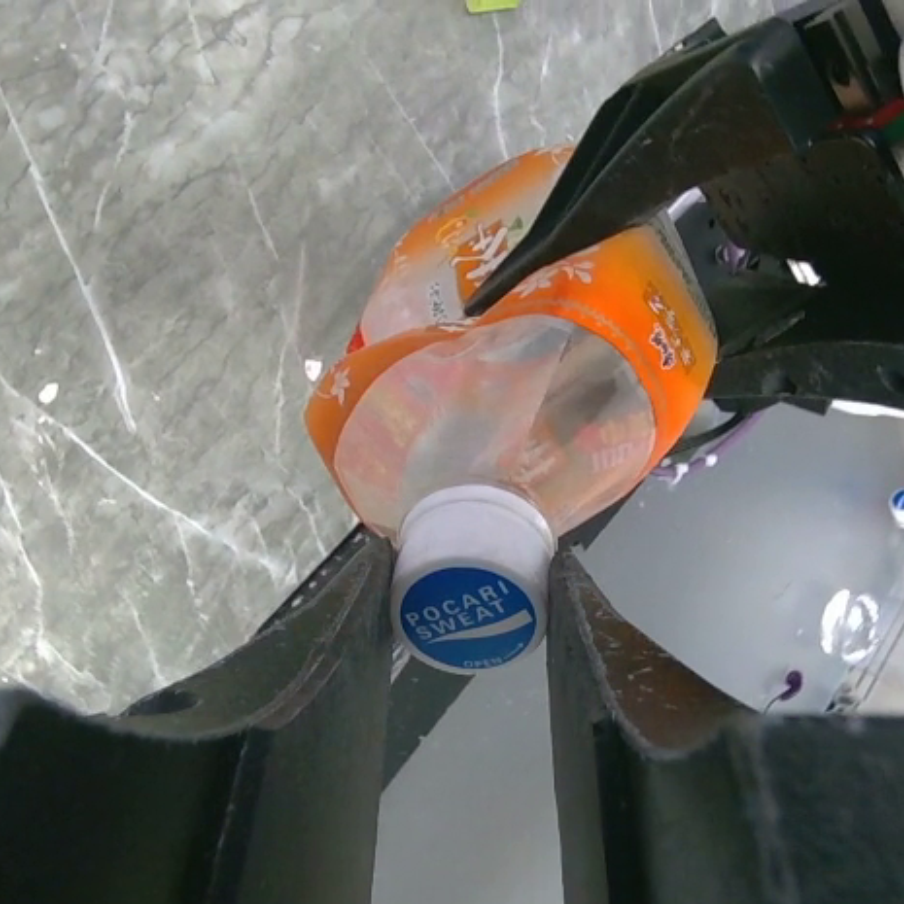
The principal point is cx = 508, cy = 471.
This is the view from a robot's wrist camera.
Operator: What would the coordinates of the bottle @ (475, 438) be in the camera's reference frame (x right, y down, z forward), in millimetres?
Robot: -7, -7, 162
